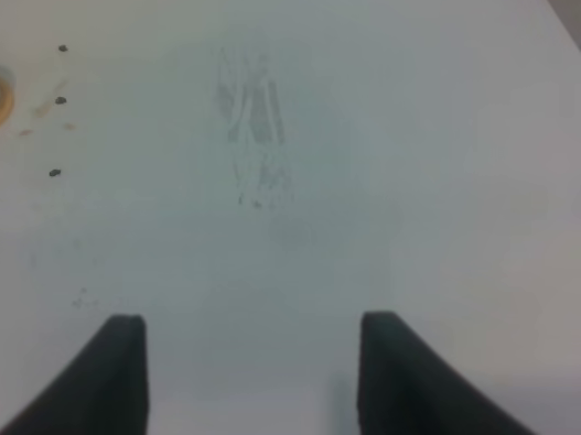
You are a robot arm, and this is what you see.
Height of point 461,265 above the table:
0.0 cm
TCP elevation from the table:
25.2 cm
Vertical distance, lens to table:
36.4 cm
